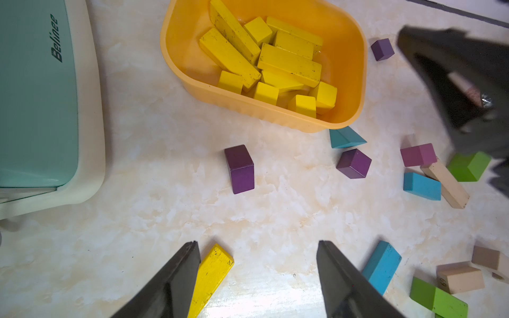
- Does the TCP fall short of the bar at (212,275) after 44 mm along its heading? Answer yes or no.
- Yes
- The bar at (212,275) is the target. How far do I shift sideways and vertically to align (mm)?
- Left: 49 mm / down: 117 mm
